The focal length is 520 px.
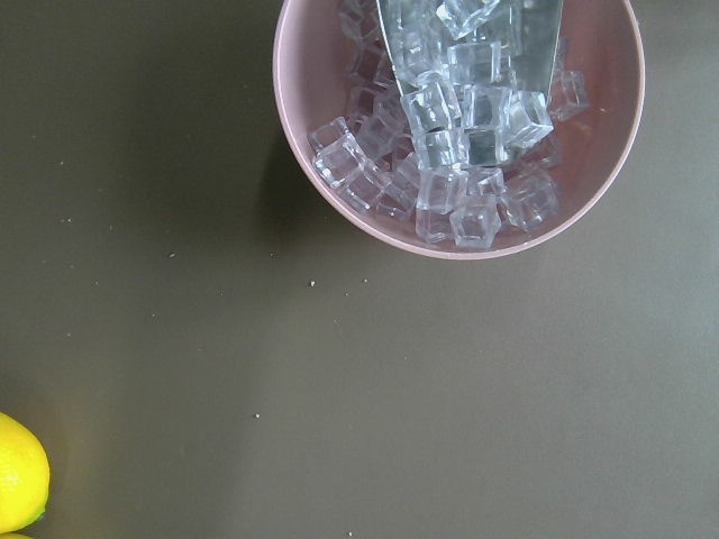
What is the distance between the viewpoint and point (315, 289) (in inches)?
14.38

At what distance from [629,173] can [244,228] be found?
0.282 meters

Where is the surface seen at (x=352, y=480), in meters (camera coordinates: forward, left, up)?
(0.366, 0.006, -0.149)

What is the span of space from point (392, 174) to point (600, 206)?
0.168 meters

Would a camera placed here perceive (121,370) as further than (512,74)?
Yes

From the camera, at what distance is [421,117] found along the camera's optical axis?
28.5 cm

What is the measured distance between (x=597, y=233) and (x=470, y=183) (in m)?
0.138

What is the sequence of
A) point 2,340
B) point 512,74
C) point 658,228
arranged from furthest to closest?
point 658,228, point 2,340, point 512,74

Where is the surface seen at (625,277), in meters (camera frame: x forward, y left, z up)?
(0.379, -0.193, -0.007)

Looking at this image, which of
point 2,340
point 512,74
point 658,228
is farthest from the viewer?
point 658,228

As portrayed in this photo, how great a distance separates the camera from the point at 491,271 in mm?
373

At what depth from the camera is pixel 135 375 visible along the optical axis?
0.357 meters

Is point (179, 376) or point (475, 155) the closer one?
point (475, 155)

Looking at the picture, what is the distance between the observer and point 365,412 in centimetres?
36.6

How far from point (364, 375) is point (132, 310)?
167 mm

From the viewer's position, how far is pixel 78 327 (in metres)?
0.355

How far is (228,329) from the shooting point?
361 millimetres

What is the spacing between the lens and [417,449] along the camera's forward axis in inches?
14.50

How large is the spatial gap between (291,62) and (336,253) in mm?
133

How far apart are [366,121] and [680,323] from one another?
273mm

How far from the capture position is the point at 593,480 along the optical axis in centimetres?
37.6

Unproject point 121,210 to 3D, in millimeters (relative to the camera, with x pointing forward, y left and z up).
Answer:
(358, 164, 40)

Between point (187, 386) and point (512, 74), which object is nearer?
point (512, 74)
